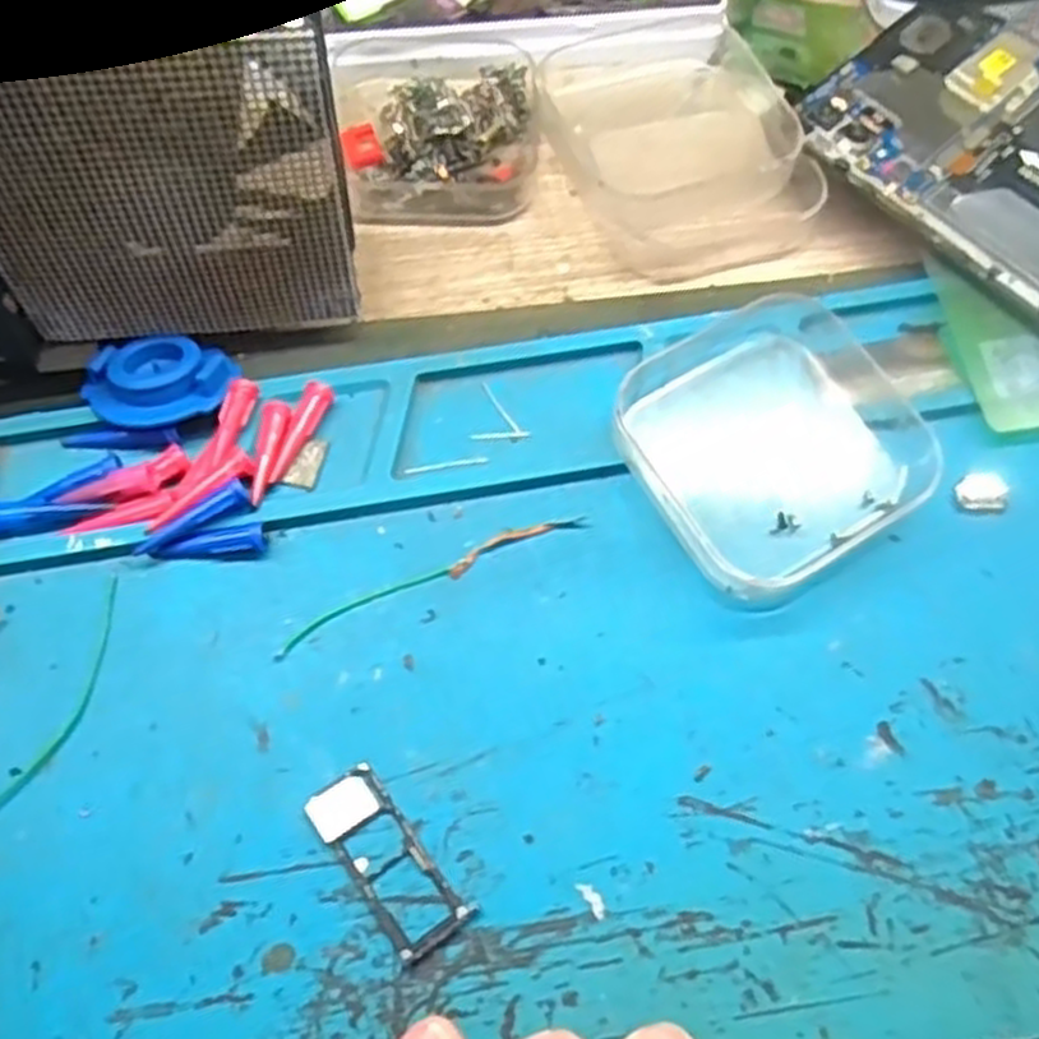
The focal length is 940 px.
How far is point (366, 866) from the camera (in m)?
0.19
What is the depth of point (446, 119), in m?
0.27
